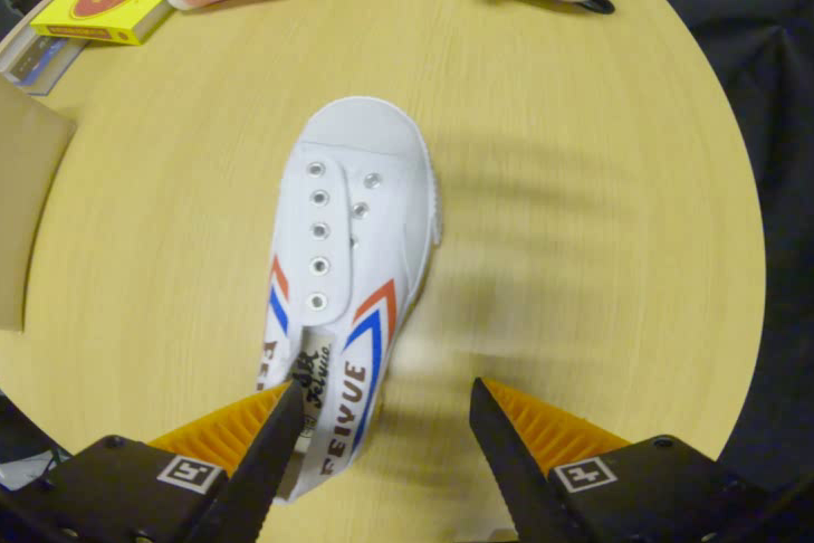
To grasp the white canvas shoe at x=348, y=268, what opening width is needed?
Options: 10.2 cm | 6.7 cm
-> 6.7 cm
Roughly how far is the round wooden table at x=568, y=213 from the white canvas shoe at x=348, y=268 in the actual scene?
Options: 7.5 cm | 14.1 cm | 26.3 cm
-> 14.1 cm
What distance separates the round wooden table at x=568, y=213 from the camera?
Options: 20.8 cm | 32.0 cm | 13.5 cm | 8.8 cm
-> 20.8 cm
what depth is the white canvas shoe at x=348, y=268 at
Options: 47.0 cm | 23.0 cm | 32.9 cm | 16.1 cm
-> 16.1 cm
